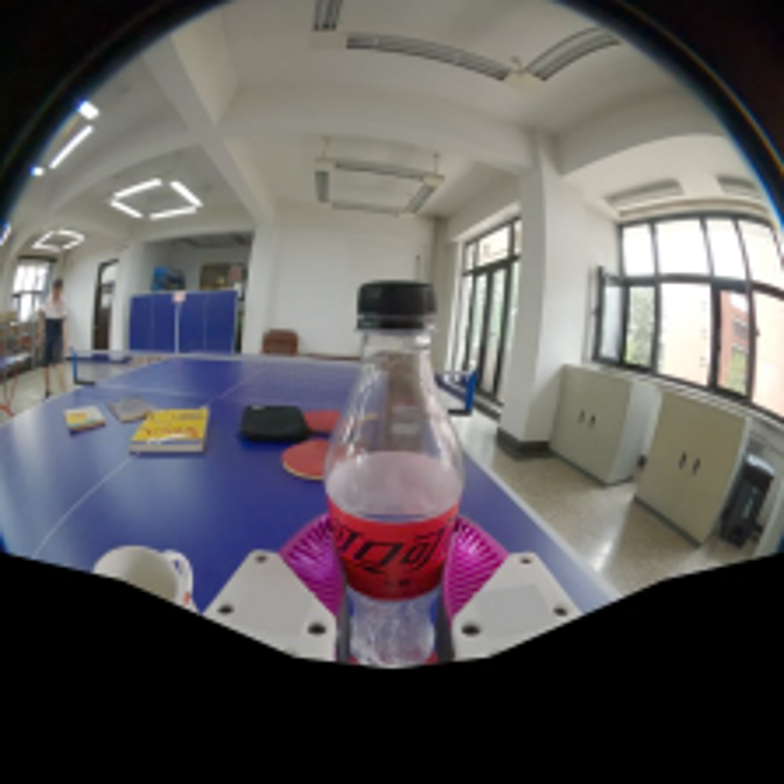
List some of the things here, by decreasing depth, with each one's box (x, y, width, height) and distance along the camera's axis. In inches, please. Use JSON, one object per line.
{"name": "brown chair", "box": [262, 329, 36, 28], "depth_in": 218.1}
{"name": "gray cabinet", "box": [550, 368, 108, 115], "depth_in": 87.1}
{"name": "red table tennis paddle", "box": [304, 410, 36, 24], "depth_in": 31.7}
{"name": "black case", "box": [242, 406, 70, 35], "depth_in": 28.2}
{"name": "red table tennis paddle", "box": [284, 441, 45, 39], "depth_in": 22.4}
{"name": "yellow book", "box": [130, 410, 80, 42], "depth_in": 22.1}

